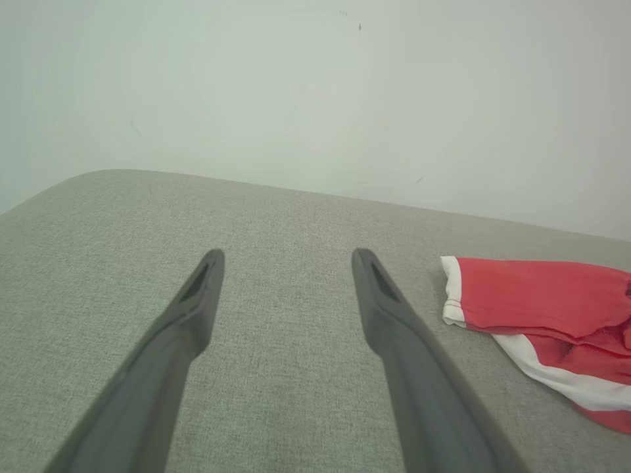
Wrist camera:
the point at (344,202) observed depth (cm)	46.5
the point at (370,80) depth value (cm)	58.1
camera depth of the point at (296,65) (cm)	56.2
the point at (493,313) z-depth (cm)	26.5
